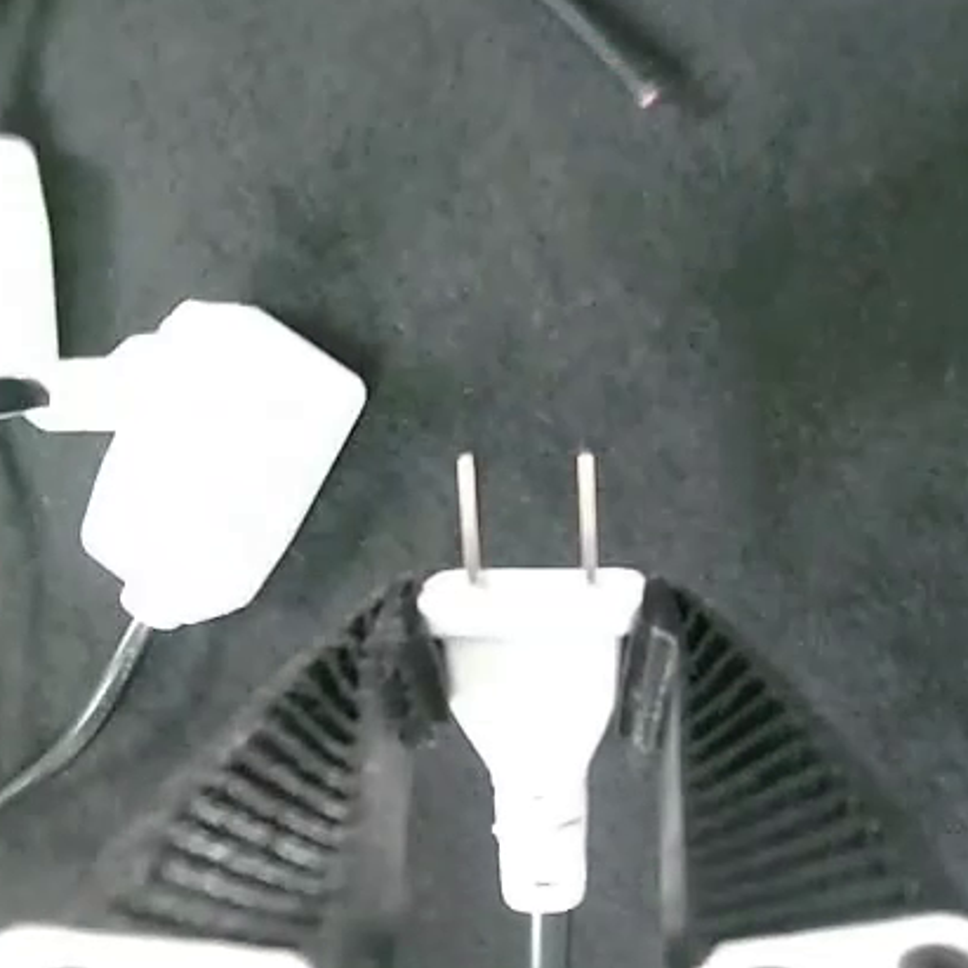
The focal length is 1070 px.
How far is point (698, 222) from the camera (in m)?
0.157
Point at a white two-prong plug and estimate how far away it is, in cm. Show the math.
Location: (528, 637)
Edge pixels: (446, 662), (614, 695)
Size in the image = √((614 − 446)² + (695 − 662)²) = 171 px
Real size ≈ 2.0 cm
Distance = focal length × real size / size in the image = 1070 × 2.0 / 171 = 12.5 cm
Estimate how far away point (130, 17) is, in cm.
18.2
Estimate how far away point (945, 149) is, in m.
0.144
